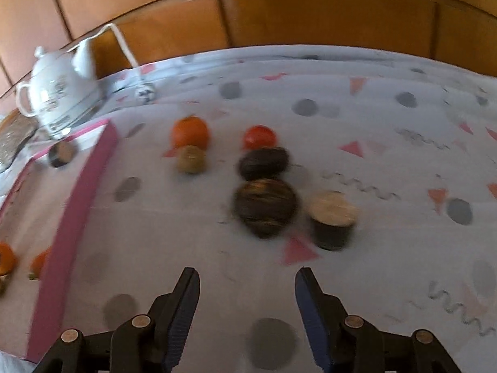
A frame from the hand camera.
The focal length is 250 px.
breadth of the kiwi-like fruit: 0.027 meters.
